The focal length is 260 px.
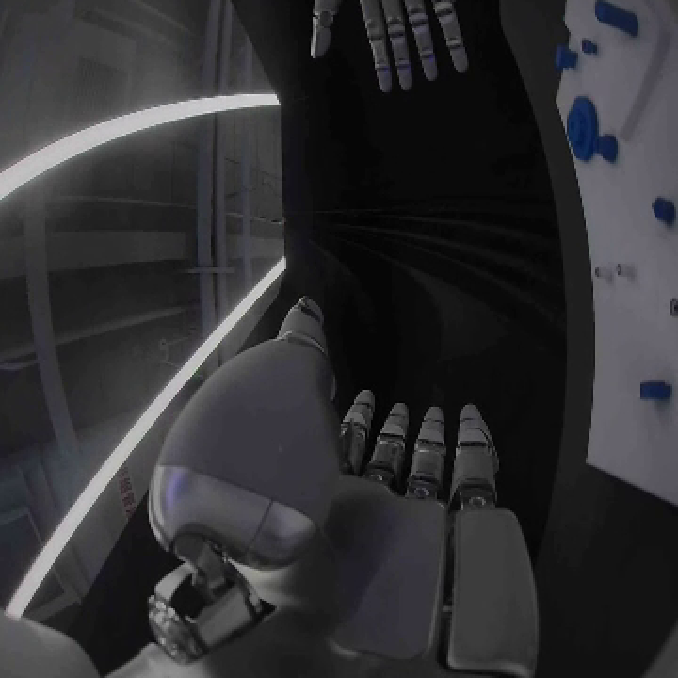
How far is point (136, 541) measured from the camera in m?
0.584

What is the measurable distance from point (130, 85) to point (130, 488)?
2.716m

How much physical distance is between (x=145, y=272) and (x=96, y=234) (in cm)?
48.2

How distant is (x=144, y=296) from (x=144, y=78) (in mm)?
1562

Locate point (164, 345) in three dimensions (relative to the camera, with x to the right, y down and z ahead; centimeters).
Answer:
(-147.5, 5.9, 189.0)

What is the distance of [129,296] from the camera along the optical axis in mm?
1592

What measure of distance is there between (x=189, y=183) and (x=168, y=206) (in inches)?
10.97

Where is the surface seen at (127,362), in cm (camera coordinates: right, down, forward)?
(-170.5, 17.5, 165.3)

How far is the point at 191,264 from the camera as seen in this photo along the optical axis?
6.700ft

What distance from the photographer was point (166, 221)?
1.831 metres

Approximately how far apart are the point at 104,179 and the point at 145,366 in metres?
1.281

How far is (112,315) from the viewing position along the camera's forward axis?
1.489 metres

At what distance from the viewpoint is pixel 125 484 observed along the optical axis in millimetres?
1521

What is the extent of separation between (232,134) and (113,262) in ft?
5.147

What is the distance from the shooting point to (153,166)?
1.618 m

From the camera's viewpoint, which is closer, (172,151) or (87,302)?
(87,302)

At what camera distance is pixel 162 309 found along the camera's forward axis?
6.087 ft

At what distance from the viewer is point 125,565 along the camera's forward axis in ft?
1.779

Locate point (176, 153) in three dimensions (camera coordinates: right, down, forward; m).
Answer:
(-1.424, -1.320, 1.766)

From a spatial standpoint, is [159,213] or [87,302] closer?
[87,302]
